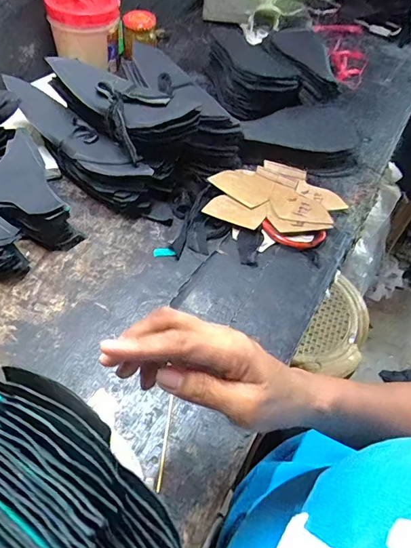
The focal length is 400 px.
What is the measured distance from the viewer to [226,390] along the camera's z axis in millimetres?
250

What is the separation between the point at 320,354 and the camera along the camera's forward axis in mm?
812

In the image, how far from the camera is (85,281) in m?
0.485

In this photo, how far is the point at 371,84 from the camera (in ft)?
2.884

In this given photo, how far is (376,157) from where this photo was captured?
0.700 meters

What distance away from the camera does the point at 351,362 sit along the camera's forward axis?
811mm

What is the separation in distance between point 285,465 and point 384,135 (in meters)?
0.625

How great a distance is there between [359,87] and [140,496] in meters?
0.904

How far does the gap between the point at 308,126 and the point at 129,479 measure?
0.631 meters

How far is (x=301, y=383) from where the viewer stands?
0.949 ft

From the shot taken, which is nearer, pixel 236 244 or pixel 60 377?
pixel 60 377

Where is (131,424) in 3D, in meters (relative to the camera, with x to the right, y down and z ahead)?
(-0.071, 0.145, 0.381)

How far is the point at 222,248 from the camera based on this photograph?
53.4 centimetres

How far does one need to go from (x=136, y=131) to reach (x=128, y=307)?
226 mm

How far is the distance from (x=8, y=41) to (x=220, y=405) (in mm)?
740

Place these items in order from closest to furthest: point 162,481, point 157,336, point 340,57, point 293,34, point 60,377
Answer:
1. point 157,336
2. point 162,481
3. point 60,377
4. point 293,34
5. point 340,57

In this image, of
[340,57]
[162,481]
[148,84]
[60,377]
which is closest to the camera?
[162,481]

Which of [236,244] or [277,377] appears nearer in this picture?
[277,377]

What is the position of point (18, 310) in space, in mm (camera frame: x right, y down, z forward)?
(-214, 42, 451)

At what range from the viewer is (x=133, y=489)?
0.222 metres

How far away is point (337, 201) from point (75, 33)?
528mm

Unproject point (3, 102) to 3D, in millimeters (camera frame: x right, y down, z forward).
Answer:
(-257, -219, 501)

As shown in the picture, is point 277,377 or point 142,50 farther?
point 142,50
